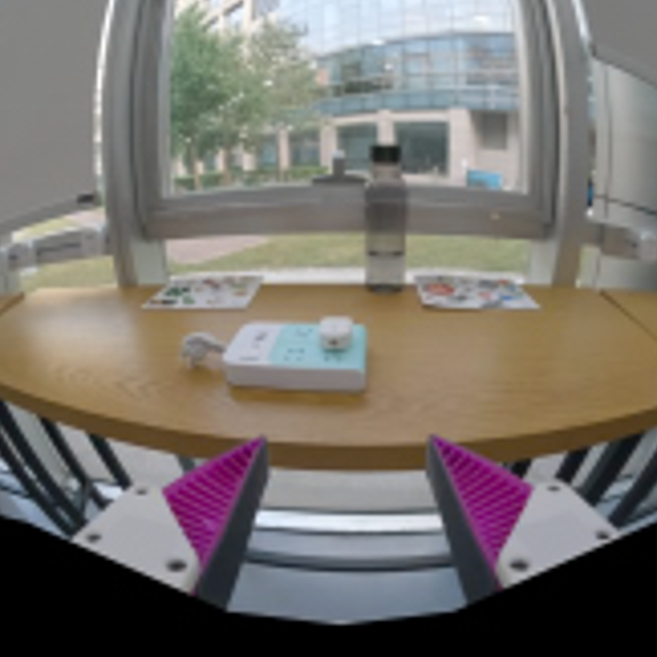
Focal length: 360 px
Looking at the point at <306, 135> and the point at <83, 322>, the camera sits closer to the point at <83, 322>.
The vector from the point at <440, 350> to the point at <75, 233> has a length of 33.9 inches.
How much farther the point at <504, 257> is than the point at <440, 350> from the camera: 10.9 inches.
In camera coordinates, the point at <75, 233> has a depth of 27.3 inches.
